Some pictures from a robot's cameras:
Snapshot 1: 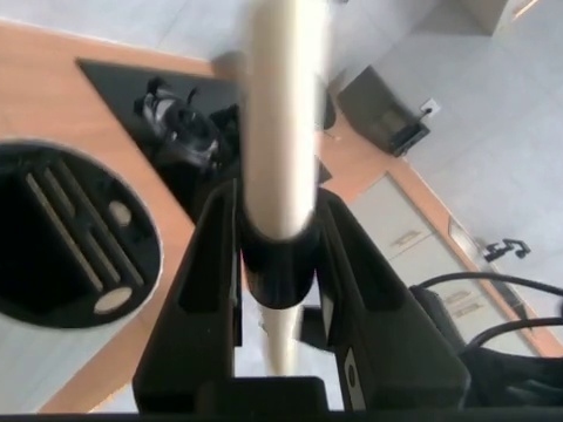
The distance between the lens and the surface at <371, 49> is 1.70 m.
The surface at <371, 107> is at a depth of 1.62 m.
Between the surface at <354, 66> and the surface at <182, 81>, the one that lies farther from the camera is the surface at <354, 66>.
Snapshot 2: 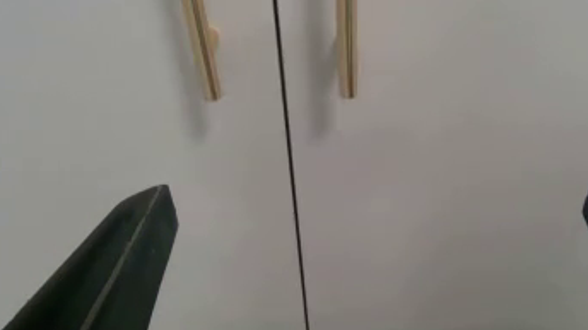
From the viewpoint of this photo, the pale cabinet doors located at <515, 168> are 0.36 m away.
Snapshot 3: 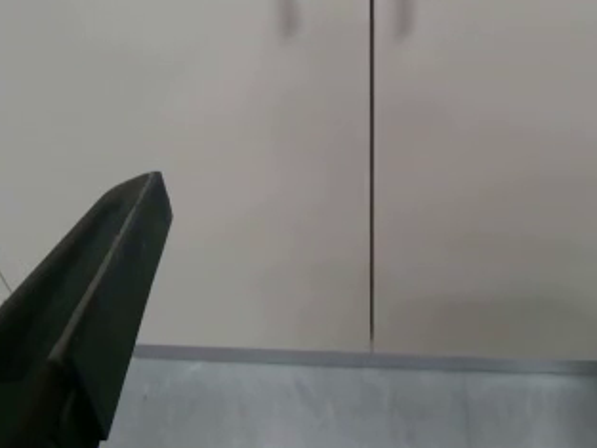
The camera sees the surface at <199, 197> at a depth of 0.53 m.
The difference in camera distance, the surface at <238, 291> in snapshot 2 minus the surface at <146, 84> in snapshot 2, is 0.12 m.
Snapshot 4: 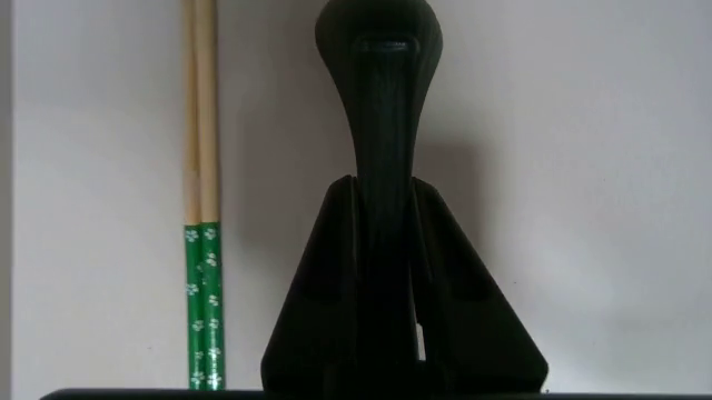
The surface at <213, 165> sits 0.17 m from the camera.
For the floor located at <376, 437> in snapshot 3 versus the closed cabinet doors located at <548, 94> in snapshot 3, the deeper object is the floor.
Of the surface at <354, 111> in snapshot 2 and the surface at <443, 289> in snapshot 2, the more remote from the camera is the surface at <443, 289> in snapshot 2.
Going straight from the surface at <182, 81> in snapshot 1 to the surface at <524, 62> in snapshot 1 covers 1.58 m.
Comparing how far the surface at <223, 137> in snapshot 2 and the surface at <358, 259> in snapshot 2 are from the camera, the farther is the surface at <358, 259> in snapshot 2.
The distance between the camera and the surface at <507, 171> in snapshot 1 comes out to 1.80 m.
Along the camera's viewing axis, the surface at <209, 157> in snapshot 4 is 0.17 m out.
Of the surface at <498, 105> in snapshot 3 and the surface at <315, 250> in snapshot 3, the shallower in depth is the surface at <498, 105> in snapshot 3.
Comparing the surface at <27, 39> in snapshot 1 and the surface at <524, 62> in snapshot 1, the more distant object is the surface at <524, 62> in snapshot 1.
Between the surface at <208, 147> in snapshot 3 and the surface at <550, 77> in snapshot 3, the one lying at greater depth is the surface at <208, 147> in snapshot 3.
